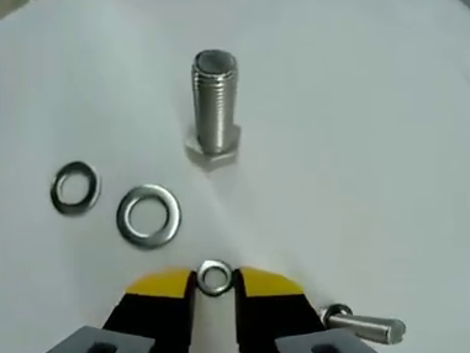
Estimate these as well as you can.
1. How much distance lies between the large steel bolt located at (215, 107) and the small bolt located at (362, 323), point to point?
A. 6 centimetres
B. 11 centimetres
B
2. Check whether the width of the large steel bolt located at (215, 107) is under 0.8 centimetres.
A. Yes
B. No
B
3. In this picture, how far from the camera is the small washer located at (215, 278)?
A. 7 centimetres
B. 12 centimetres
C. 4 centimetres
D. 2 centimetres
B
